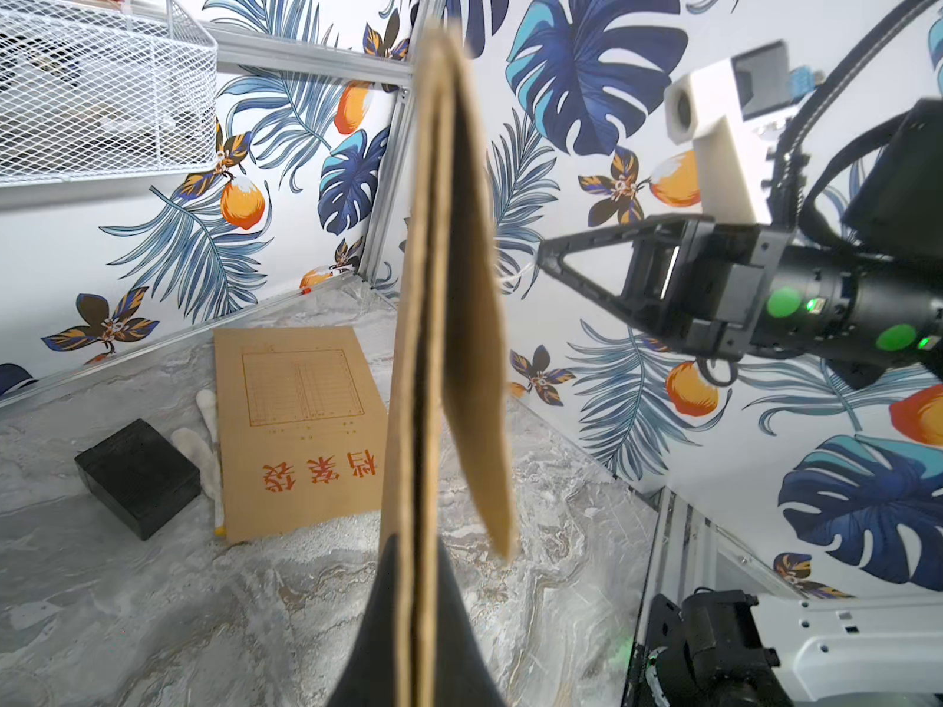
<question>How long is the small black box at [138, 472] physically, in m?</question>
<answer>0.109</answer>
